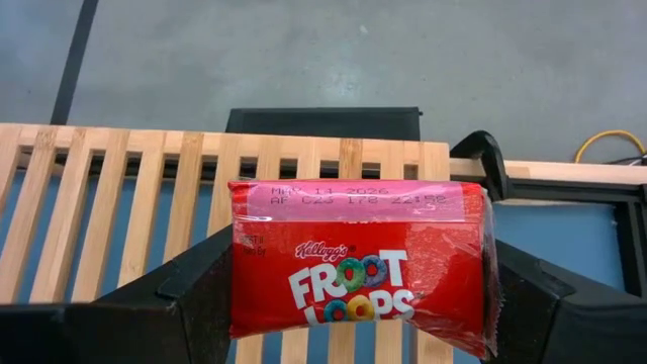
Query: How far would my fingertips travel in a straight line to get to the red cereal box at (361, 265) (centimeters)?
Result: 2.7
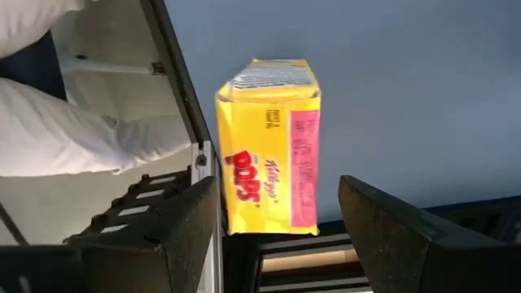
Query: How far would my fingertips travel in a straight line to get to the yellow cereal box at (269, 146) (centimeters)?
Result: 1.9
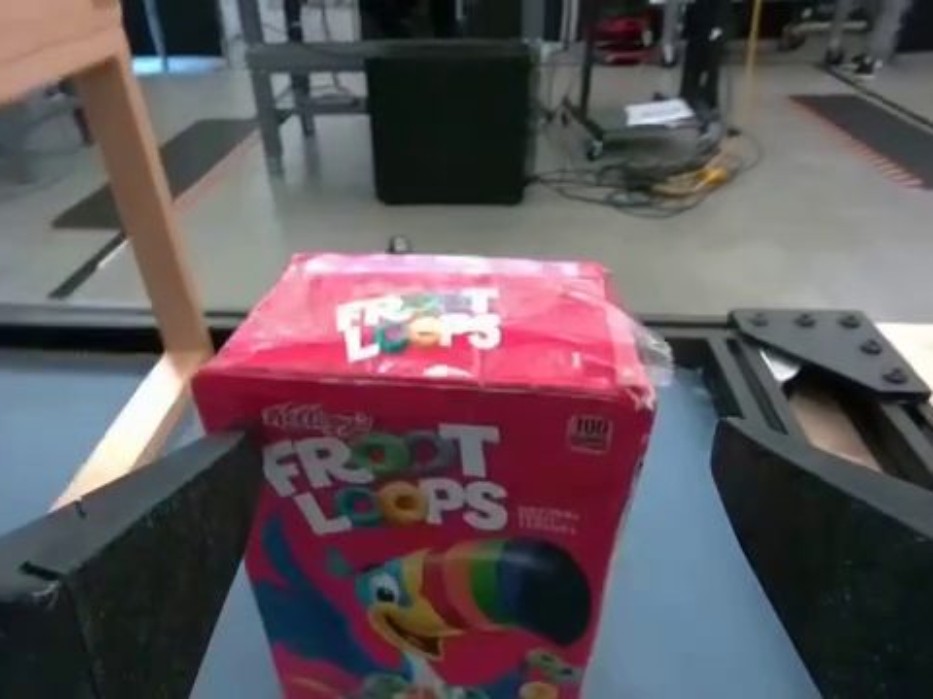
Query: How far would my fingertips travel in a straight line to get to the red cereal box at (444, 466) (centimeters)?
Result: 1.1
